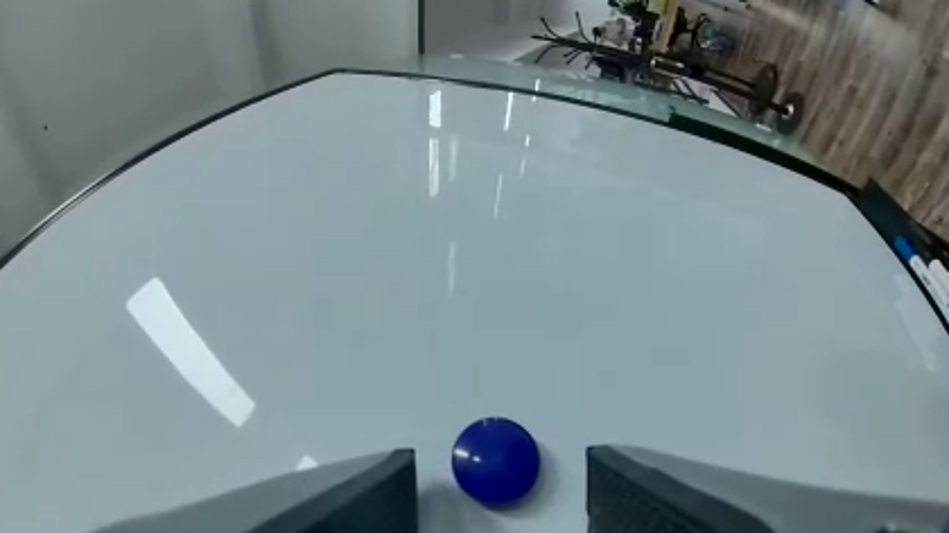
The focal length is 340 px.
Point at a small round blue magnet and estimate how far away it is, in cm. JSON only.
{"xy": [495, 464], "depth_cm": 10.0}
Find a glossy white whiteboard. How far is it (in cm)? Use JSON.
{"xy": [464, 278], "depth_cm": 18.1}
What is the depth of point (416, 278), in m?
0.177
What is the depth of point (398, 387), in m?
0.133
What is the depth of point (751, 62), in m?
2.188
